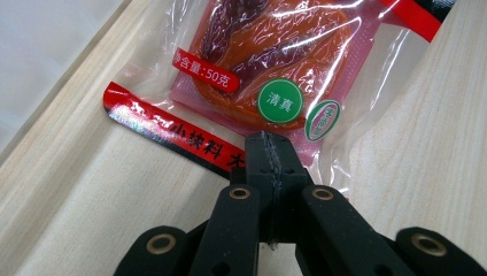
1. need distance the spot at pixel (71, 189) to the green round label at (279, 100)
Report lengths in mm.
92
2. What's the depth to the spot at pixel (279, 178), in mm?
73
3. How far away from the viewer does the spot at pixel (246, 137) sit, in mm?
99
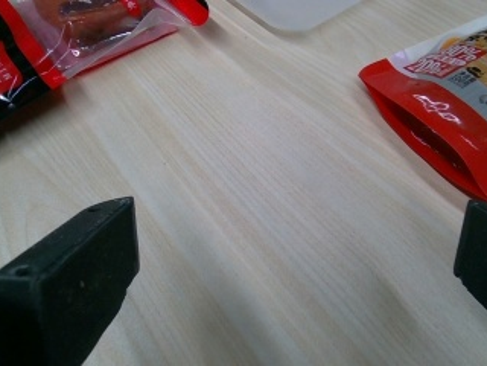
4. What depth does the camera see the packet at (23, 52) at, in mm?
168
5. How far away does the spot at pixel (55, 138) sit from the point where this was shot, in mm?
163
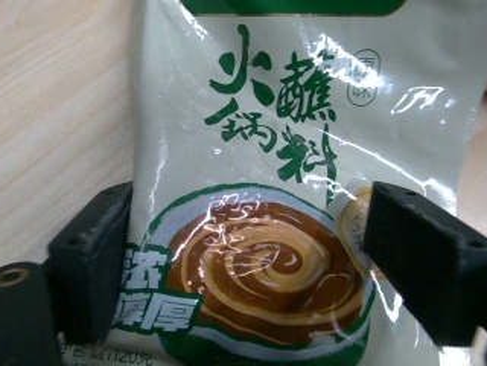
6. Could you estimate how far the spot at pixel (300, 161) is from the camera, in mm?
90
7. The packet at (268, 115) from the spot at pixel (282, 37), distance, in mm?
29
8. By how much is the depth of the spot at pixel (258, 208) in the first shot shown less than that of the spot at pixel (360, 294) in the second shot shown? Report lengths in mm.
55
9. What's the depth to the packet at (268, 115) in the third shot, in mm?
92
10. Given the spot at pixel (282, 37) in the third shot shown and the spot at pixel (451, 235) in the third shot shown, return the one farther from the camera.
spot at pixel (282, 37) in the third shot shown
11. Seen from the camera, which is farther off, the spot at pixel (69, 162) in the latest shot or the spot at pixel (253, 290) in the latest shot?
spot at pixel (69, 162) in the latest shot
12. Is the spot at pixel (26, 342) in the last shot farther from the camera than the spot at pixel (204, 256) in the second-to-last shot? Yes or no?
No.
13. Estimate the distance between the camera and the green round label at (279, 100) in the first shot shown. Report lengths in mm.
87
